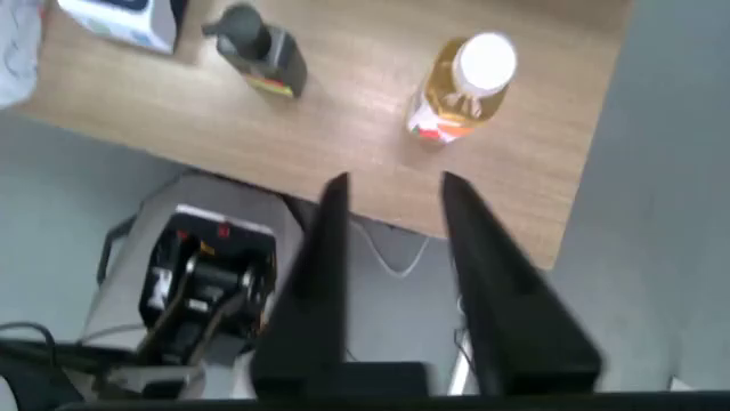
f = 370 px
Input: How far does the camera sit from the point at 651,239? A rough figure will do.
Output: Around 1.2 metres.
Input: Estimate the camera's range to the point at 624,163. A rough figure will do.
Output: Around 1.2 metres.
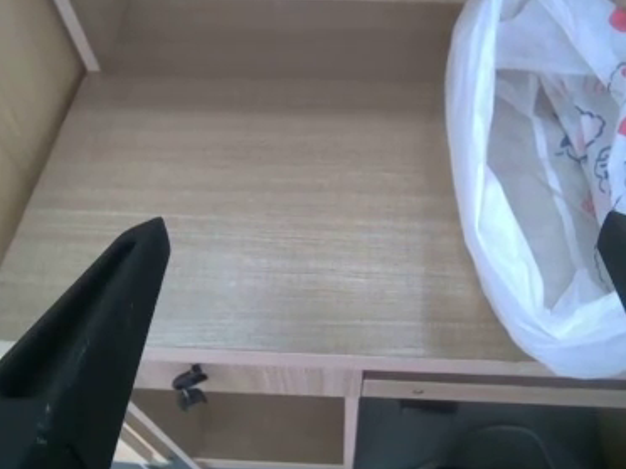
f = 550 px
Input: How far does the camera sit from the point at 238,431? A rough figure will do.
Output: Around 1.0 metres.
Input: Estimate the camera's range to the point at 24,10. A rough figure will do.
Output: Around 0.5 metres.
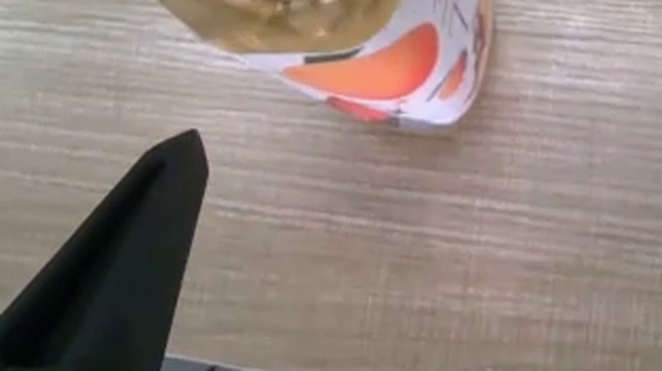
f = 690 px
Input: How far does the camera sit from the point at 599,254? A rough figure will do.
Output: Around 0.2 metres.
Input: Estimate the camera's range to the point at 464,79. A rough figure will do.
Output: Around 0.2 metres.
